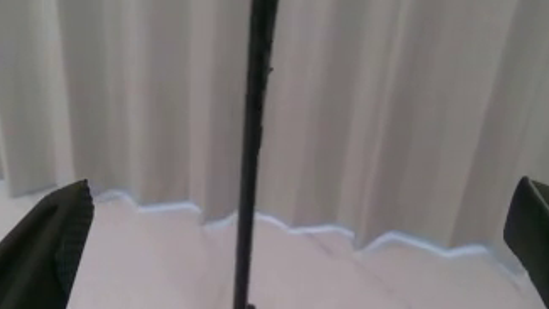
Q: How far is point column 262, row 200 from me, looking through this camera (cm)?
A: 152.2 centimetres
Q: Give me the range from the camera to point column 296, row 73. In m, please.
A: 1.365 metres
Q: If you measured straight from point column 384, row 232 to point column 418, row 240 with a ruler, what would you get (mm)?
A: 100 millimetres
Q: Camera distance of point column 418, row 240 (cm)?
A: 149.4 centimetres
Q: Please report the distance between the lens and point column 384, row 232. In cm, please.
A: 147.8 centimetres
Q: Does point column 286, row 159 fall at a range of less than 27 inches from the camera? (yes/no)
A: no
